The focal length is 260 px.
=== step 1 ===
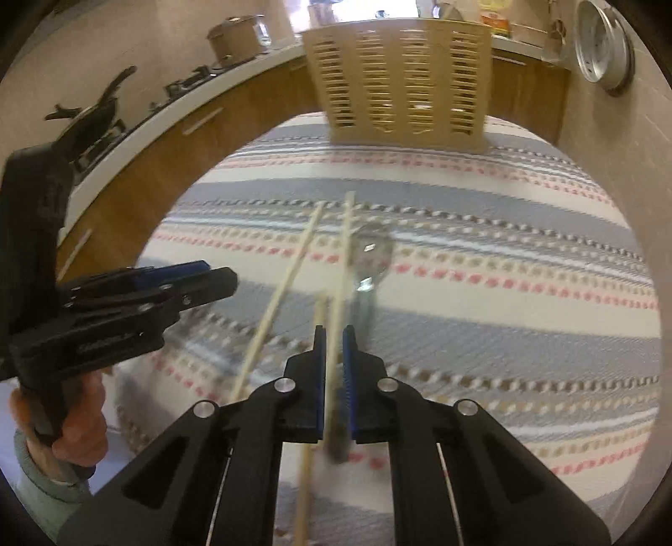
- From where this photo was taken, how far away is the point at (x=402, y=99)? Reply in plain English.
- I'd say 207 mm.
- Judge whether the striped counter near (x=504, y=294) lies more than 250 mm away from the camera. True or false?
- False.
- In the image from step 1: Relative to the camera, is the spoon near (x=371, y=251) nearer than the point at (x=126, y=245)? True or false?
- True.
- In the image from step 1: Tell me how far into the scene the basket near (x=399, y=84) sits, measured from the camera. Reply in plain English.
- 193 mm from the camera.
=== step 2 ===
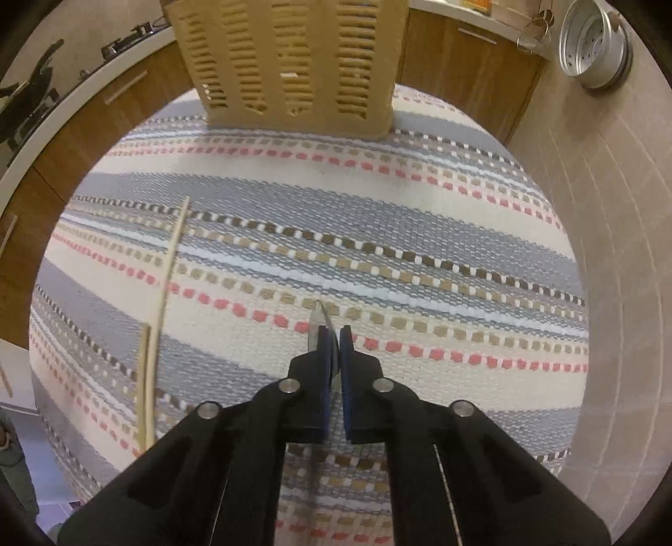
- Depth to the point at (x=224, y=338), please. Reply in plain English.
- Around 138 mm.
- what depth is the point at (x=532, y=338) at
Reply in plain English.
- Roughly 134 mm from the viewpoint.
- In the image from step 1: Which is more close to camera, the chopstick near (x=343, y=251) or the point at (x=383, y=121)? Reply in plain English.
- The chopstick near (x=343, y=251) is nearer.
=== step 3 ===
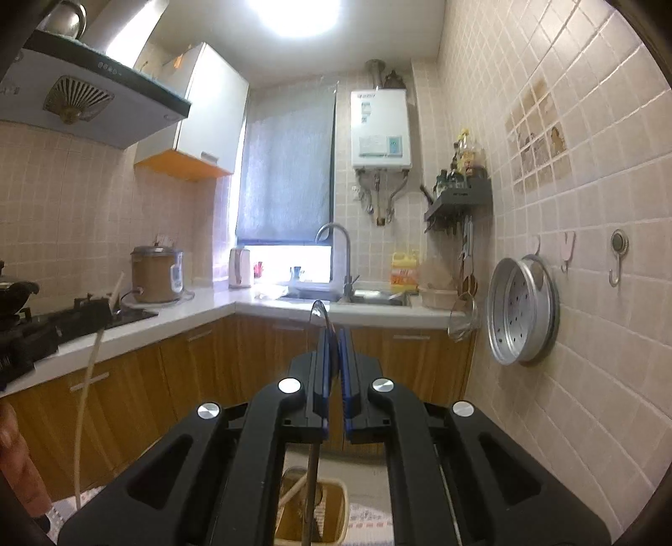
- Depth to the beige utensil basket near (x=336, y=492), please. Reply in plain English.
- Around 159 mm.
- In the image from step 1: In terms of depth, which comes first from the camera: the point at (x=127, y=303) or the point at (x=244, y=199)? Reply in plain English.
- That would be the point at (x=127, y=303).
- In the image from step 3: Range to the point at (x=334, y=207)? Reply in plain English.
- 1558 mm, roughly.
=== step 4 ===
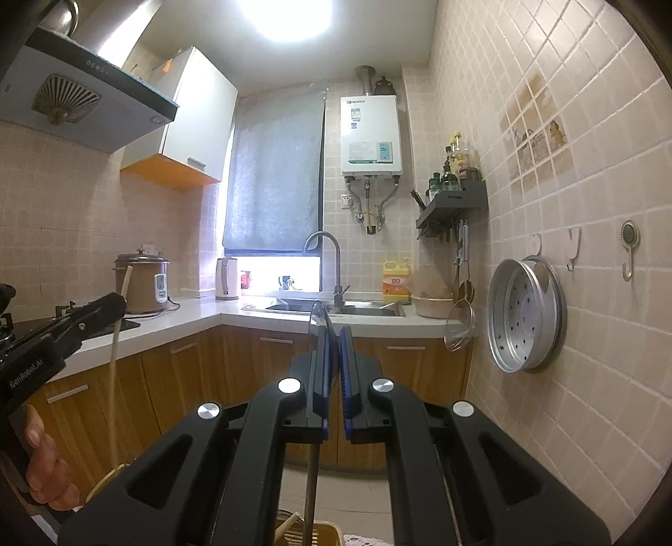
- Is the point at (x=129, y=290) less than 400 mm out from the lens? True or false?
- False.
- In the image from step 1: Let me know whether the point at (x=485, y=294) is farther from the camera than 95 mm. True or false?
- True.
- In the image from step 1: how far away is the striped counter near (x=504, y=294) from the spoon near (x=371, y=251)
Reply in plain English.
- Roughly 100 mm.
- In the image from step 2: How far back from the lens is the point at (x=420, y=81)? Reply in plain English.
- It's 781 mm away.
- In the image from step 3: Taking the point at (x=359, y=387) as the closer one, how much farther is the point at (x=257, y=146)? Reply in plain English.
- 1551 mm.
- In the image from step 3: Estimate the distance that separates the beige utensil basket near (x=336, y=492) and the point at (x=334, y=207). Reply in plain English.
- Somewhere around 1518 mm.
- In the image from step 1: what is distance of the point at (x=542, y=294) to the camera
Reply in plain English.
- Approximately 139 mm.
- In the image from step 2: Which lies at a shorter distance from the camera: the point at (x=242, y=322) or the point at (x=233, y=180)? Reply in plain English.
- The point at (x=242, y=322) is closer.
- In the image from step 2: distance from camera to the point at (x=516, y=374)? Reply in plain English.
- It's 126 mm away.
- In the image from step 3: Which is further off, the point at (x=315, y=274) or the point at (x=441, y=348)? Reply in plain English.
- The point at (x=315, y=274).
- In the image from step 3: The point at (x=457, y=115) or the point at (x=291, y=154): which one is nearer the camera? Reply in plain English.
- The point at (x=457, y=115) sits closer.
